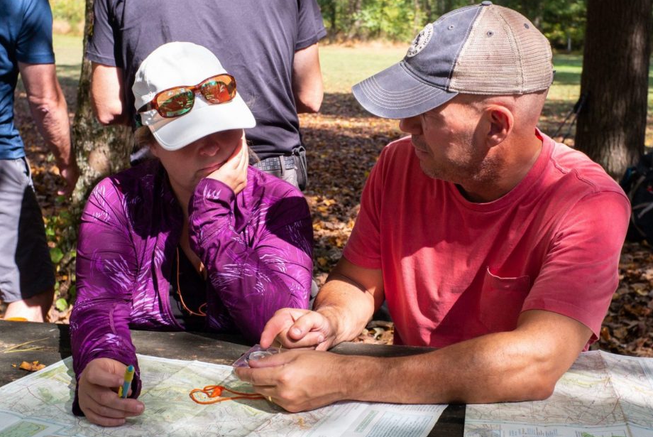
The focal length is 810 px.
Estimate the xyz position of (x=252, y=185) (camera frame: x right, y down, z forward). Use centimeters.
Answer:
(-23, -11, 258)

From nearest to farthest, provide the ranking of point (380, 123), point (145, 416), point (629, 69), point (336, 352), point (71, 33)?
1. point (145, 416)
2. point (336, 352)
3. point (629, 69)
4. point (380, 123)
5. point (71, 33)

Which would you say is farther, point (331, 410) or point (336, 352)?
point (336, 352)

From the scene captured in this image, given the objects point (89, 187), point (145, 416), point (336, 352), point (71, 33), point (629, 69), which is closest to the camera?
point (145, 416)

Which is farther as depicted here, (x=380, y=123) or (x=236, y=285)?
(x=380, y=123)

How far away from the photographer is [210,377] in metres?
2.07

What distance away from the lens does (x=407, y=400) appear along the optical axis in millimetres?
1893

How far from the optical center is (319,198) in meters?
7.74

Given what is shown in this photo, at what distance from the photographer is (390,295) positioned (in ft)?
8.33

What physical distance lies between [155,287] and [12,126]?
1.60 metres

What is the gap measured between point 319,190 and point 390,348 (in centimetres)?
595

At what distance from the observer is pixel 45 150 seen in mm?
9849

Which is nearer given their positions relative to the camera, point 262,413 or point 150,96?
point 262,413

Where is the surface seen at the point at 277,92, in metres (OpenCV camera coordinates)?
(-0.19, -0.50, 3.23)

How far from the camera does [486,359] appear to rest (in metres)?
1.86

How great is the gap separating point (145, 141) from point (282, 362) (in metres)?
0.98

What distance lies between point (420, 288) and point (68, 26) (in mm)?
35498

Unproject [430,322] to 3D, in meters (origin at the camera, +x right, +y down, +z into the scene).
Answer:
(0.31, 0.31, 2.42)

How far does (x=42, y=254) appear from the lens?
3.76 m

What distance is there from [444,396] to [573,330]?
353 mm

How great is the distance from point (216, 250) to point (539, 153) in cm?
95

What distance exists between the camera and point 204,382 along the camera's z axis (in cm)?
204

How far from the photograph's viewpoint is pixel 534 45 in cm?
207
